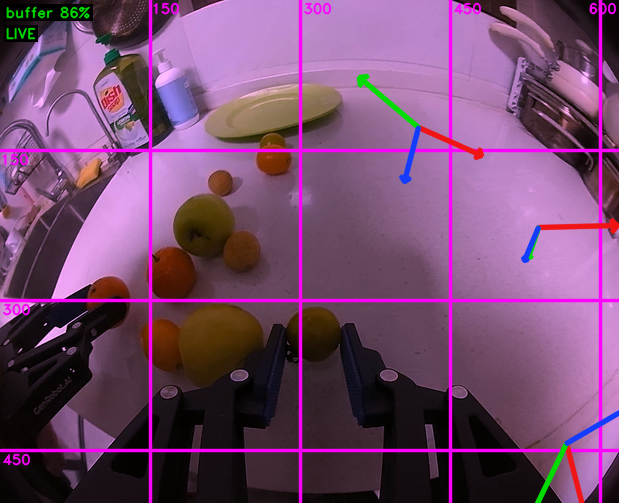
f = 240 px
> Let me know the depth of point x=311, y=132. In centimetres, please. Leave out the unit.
27.9
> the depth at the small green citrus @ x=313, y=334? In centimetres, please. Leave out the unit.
11.1
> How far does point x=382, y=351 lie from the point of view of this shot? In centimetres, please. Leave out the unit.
13.5
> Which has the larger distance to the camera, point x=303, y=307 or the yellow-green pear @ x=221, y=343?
point x=303, y=307
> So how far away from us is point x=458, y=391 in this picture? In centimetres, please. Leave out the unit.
6.2
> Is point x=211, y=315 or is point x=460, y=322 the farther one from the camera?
point x=460, y=322
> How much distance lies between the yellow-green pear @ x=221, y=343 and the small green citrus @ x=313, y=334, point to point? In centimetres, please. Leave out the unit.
4.6
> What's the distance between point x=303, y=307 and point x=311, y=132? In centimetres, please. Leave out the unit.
23.7
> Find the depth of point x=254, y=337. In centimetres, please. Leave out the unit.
11.5
